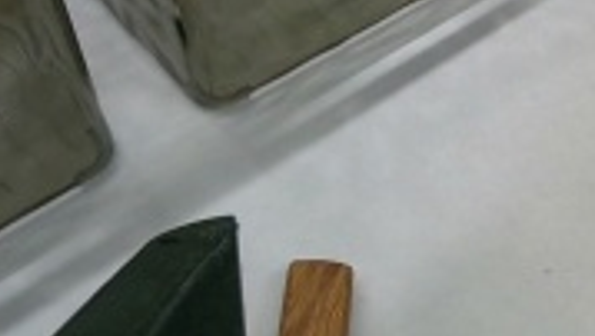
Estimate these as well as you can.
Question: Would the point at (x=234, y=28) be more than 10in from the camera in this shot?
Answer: No.

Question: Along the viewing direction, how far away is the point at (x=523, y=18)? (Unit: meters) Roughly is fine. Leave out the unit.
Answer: 0.24

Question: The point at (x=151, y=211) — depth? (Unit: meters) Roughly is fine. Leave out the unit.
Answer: 0.20

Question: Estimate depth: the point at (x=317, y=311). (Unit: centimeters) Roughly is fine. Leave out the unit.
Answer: 17

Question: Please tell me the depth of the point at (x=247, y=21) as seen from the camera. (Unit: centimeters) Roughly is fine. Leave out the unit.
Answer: 20

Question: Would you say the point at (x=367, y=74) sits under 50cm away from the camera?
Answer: Yes.

